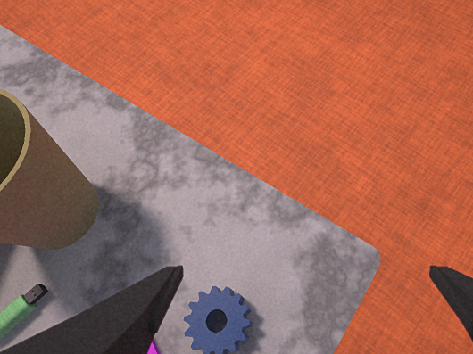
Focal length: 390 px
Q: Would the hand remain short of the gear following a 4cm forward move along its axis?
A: Yes.
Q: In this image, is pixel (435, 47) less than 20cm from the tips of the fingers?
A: No.
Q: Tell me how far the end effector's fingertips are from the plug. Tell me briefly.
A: Estimated at 23.4cm.
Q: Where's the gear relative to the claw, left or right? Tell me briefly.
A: Looks like left.
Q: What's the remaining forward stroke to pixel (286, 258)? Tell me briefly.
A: 12.2cm or so.
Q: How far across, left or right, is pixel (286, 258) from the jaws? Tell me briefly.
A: Looks like 0.6cm left.
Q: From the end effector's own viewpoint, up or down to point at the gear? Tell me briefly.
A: Down from the camera's view.
